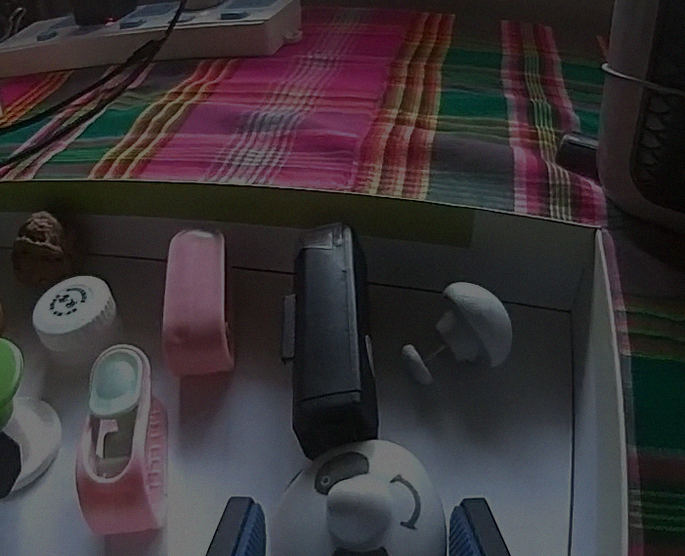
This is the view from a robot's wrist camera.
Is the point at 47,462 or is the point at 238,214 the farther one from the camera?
the point at 238,214
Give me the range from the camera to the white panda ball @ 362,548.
approx. 100 millimetres
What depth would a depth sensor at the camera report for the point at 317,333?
approx. 149 millimetres
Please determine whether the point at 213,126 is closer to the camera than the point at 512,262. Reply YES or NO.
NO
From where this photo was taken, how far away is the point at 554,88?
approx. 336 millimetres
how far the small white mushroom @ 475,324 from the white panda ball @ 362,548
approx. 74 millimetres
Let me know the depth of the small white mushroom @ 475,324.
approx. 156 millimetres
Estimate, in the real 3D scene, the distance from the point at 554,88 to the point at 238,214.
approx. 234 millimetres
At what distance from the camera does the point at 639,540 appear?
approx. 129 millimetres
